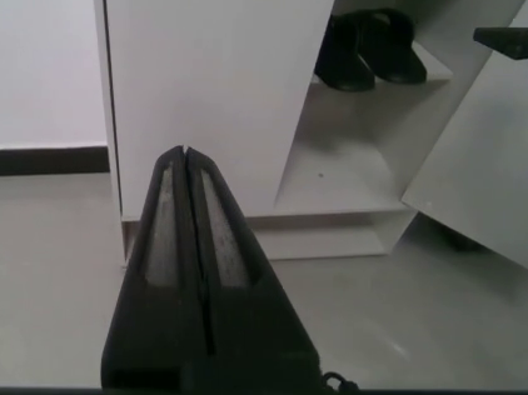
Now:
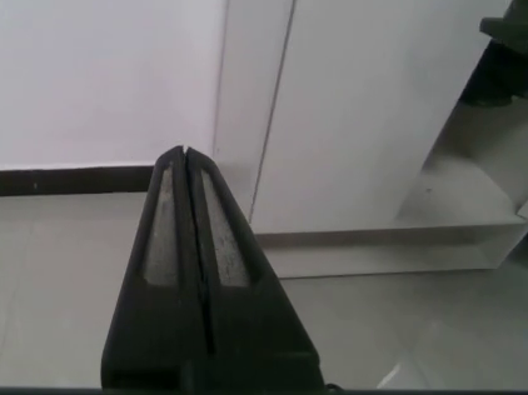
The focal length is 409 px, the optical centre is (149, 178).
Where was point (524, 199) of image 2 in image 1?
[407, 184]
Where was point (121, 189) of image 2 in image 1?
[27, 172]
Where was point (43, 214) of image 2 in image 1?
out of view
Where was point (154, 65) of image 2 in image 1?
[39, 44]
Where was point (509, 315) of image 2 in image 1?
[401, 302]
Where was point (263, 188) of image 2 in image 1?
[126, 173]
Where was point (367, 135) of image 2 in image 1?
[223, 118]
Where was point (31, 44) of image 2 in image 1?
out of view
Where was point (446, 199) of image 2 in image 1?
[336, 184]
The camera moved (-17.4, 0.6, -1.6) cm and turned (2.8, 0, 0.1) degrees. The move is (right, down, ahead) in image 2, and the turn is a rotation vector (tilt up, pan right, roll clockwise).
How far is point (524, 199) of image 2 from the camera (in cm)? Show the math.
Match in image 1: (407, 184)
Lens distortion: too large to triangulate
Estimated depth ≈ 56.0 cm
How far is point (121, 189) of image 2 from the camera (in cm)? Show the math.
Match in image 1: (27, 172)
Lens distortion: small
Without the rotation = (27, 172) rotated by (-2.8, 0, -0.1) degrees = (27, 192)
Parallax in x = 27 - 121 = -94 px
Pixels from centre = 27 - 149 = -122 px
Depth = (focal length * move right - pixels from centre * move ahead) / parallax = (409 * (-17.4) - (-122) * (-1.6)) / (-94) = (-7116.6 - 195.2) / (-94) = -7311.8 / (-94) = 77.8 cm
